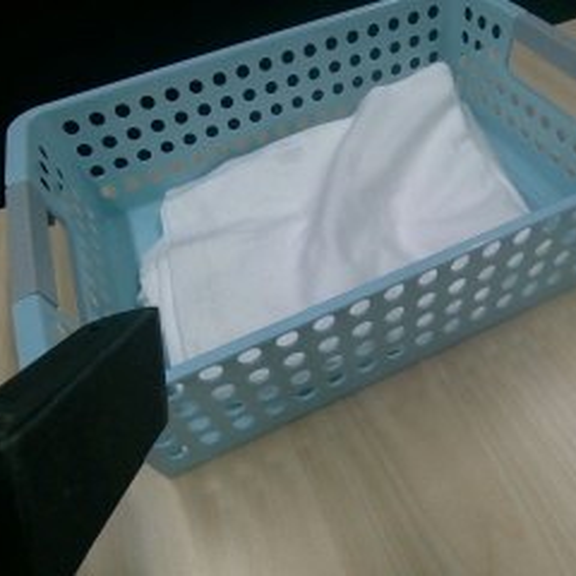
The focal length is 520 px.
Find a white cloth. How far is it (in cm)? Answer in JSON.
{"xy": [318, 212], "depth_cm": 29.4}
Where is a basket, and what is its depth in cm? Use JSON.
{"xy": [114, 145], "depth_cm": 32.1}
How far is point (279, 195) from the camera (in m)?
0.324
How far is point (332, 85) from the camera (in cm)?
35.4
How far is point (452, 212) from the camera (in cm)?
30.5
